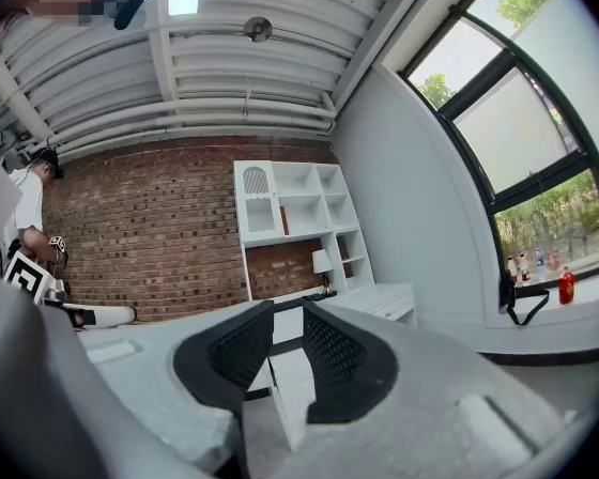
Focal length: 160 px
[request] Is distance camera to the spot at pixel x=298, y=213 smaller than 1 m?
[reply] No
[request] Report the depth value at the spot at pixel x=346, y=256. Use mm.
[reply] I'd estimate 1415 mm.
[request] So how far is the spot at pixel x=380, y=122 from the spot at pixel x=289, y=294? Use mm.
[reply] It's about 1590 mm.
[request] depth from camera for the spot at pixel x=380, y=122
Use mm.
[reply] About 1087 mm.
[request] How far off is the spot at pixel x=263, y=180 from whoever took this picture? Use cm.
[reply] 106.9 cm or so.
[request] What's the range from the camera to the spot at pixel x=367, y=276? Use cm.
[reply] 124.9 cm, roughly.
